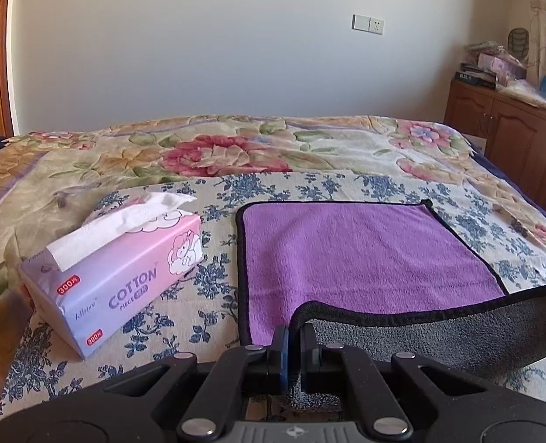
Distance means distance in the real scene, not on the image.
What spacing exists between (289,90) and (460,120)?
3.211 ft

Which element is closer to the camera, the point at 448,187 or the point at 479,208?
the point at 479,208

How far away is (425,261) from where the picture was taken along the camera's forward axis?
33.3cm

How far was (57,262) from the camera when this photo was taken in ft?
0.571

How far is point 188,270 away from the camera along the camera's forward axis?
298mm

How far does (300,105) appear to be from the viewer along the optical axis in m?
1.624

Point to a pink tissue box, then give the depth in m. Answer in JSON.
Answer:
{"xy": [115, 273], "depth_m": 0.217}

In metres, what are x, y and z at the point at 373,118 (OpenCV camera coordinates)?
(0.307, -0.326, 0.943)

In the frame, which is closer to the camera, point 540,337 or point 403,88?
point 540,337

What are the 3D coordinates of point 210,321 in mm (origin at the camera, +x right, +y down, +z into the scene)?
(-51, 80, 251)

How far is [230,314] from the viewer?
0.260m

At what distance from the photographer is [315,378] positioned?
93 millimetres

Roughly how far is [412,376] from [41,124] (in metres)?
1.991

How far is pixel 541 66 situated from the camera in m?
1.116

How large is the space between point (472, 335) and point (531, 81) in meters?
1.817

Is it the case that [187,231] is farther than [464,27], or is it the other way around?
[464,27]

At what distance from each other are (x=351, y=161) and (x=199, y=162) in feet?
1.039

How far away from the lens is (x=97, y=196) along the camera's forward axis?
1.593 ft

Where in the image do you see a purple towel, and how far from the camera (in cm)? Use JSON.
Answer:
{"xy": [359, 255], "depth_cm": 33.6}
